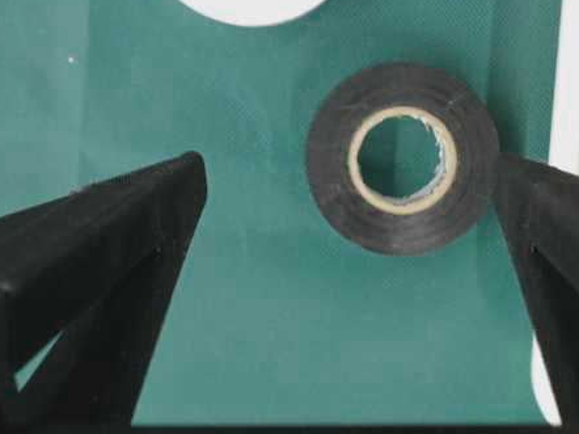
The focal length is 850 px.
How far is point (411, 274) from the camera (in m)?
0.30
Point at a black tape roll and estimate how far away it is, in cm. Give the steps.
Location: (418, 223)
Endpoints: (402, 63), (402, 253)
Apparent size = 253 − 63 = 190 px
Physical size ≈ 6.4 cm
Distance from the camera = focal length × physical size / apparent size = 850 × 6.4 / 190 = 28.6 cm
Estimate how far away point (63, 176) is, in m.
0.29
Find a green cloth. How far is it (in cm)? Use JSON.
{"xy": [83, 78], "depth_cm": 28.9}
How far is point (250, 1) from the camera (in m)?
0.27
